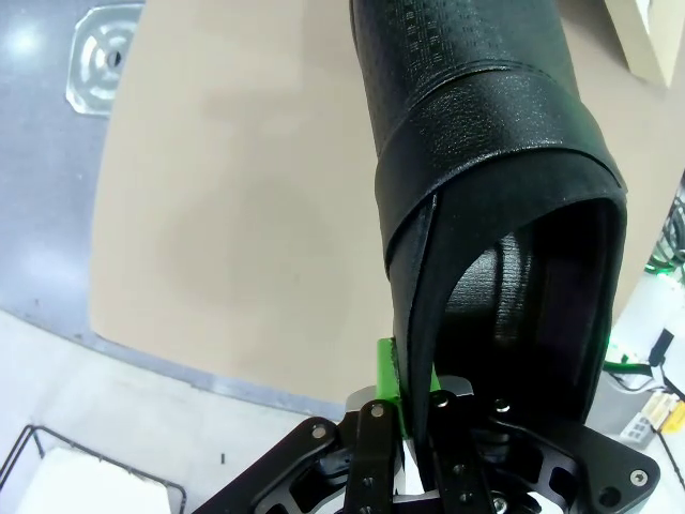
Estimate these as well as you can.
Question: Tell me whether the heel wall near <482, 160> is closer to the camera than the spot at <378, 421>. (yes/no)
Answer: Yes.

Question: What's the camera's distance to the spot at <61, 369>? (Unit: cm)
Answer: 126.9 cm.

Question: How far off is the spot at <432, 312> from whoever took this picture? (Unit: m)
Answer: It's roughly 0.092 m from the lens.

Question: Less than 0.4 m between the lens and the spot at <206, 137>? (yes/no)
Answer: Yes.

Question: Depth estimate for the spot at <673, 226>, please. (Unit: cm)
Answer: The spot at <673, 226> sits about 38.0 cm away.

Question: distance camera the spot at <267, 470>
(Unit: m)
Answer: I'd estimate 0.092 m.

